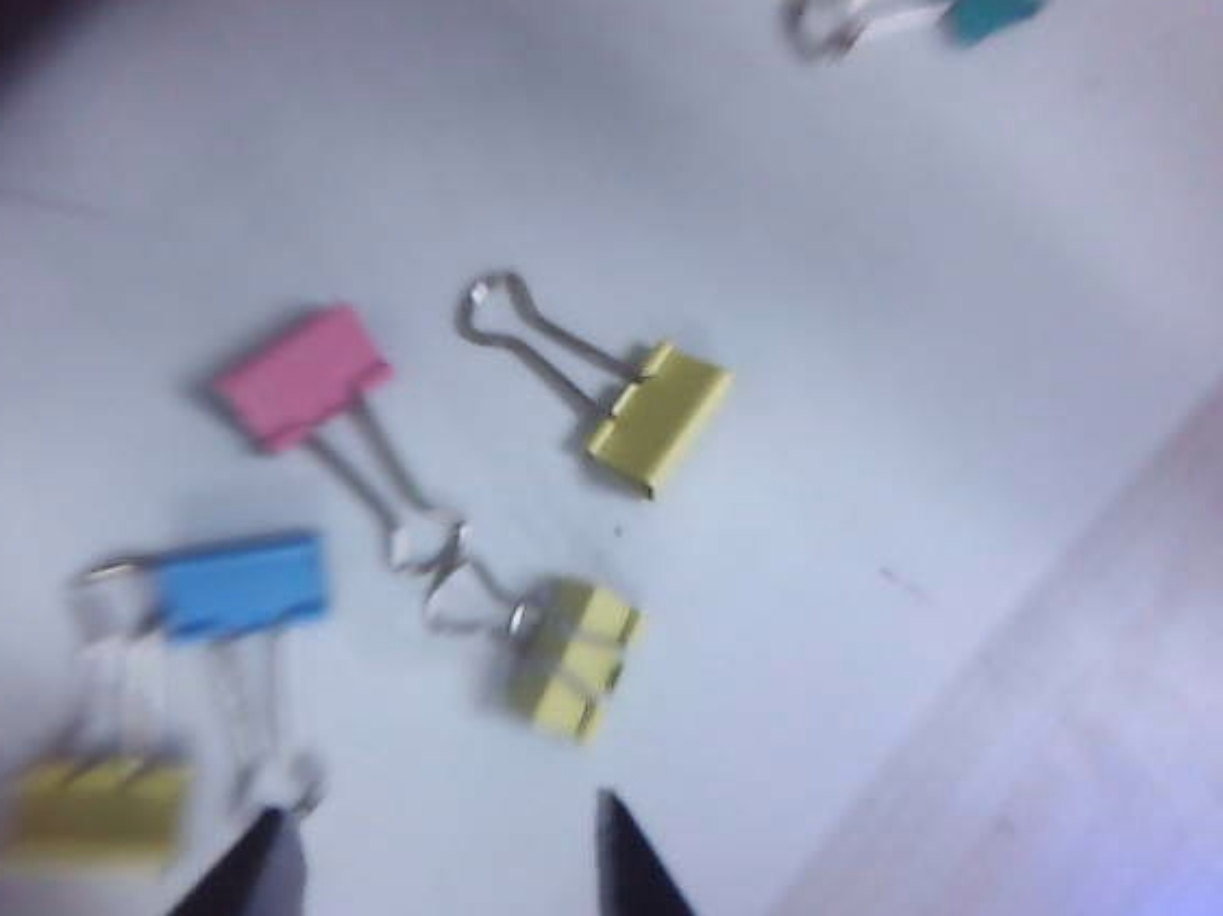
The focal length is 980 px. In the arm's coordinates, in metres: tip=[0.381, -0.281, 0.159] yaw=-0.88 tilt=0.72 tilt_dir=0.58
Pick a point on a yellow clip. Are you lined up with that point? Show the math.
Yellow clip: pixel (107, 812)
Going straight down, the gripper lands at: (441, 745)
Offset right in the image ≈ -0.052 m
Offset up in the image ≈ -0.010 m
Image right, in the arm's axes = (cos(yaw), sin(yaw)) = (cos(-0.88), sin(-0.88)) = (0.637, -0.771)
Image up, in the arm's axes = (-sin(yaw), cos(yaw)) = (0.771, 0.637)
Move = offset right * image right + offset up * image up = -0.052 * (0.637, -0.771) + (-0.010) * (0.771, 0.637) = (-0.041, 0.034) m
New position = tip + move = (0.381, -0.281) + (-0.041, 0.034) = (0.340, -0.247) m
Distance to move = sqrt((-0.041)^2 + 0.034^2) = 0.053 m
Lined up (within 0.02 m)? 0.053 >= 0.02, so no
